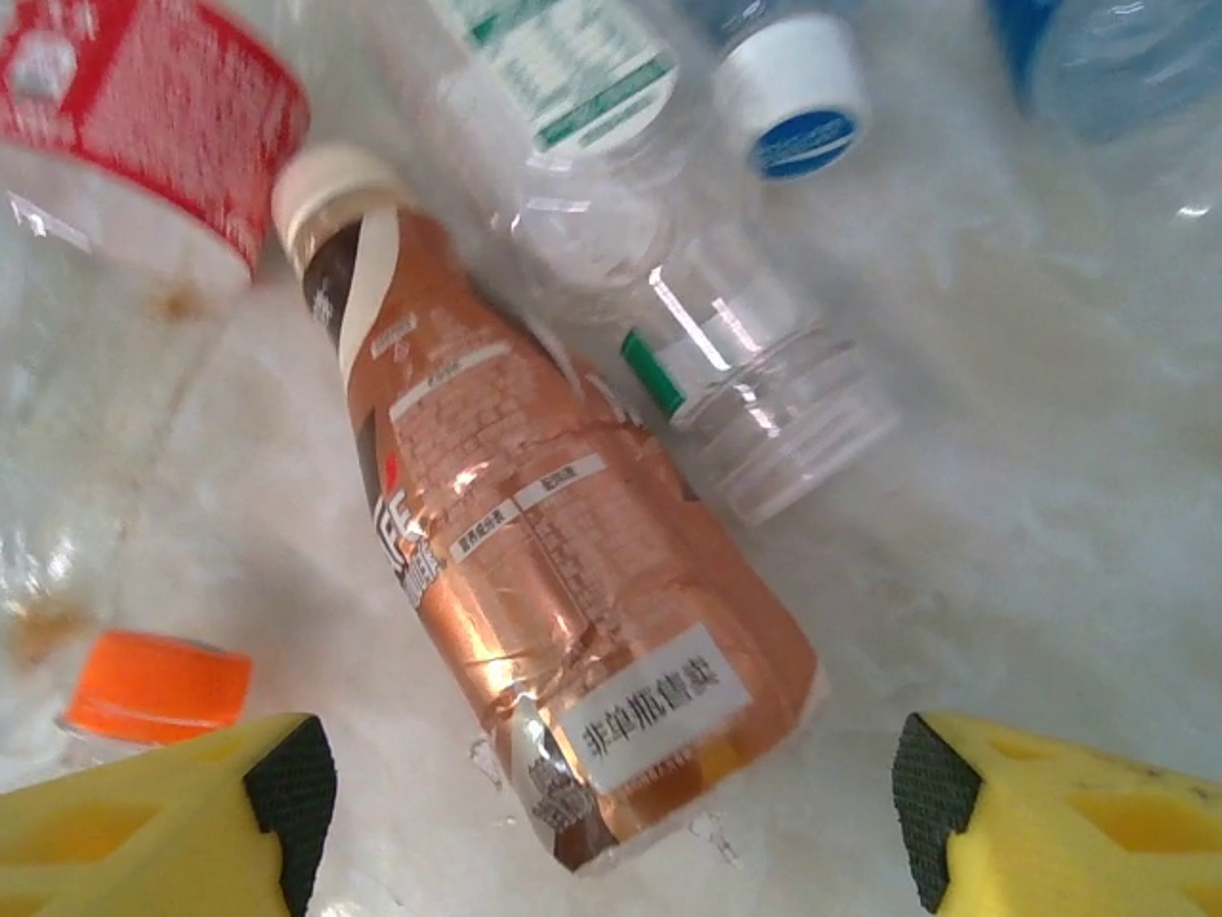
Can the hand, opened 30 mm, get around the brown-labelled bottle? (yes/no) no
Report the point-to-point distance between the brown-labelled bottle at (x=556, y=610) and the orange cap at (x=157, y=688). (in millimetres) As the crow flies, the brown-labelled bottle to the orange cap is 83 mm.
Say the depth of the brown-labelled bottle. (in millimetres) From where the picture was taken, the brown-labelled bottle is about 116 mm away.
Looking at this photo, what's the depth of the orange cap, in millimetres? In camera coordinates, the orange cap has a depth of 140 mm.
